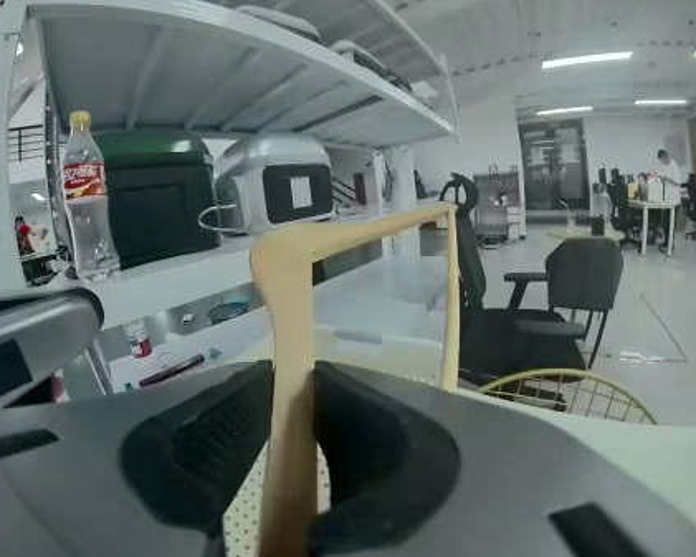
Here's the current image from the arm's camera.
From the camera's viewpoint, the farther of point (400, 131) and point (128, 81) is point (400, 131).
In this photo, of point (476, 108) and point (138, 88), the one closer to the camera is point (138, 88).
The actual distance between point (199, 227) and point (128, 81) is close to 15.6 inches.
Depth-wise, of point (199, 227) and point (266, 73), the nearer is point (199, 227).
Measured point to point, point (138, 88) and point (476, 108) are 206.2 inches apart.
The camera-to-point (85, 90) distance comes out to 9.9 inches.
